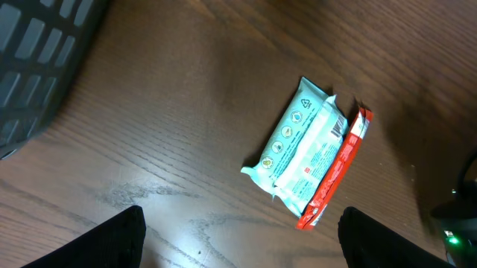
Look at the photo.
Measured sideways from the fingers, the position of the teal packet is 62 millimetres to the right.
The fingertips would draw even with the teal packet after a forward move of 147 millimetres.
